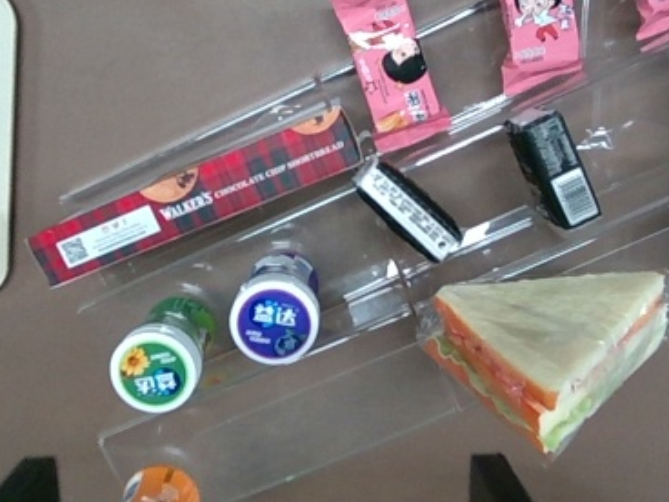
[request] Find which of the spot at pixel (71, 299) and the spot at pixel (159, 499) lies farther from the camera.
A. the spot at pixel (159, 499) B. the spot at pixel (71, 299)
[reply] B.
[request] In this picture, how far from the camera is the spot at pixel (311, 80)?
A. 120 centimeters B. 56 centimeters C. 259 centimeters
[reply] B.
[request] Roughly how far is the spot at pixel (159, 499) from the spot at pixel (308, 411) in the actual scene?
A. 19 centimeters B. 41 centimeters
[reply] A.
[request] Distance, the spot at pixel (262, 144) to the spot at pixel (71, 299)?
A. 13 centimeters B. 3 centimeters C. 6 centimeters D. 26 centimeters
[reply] D.
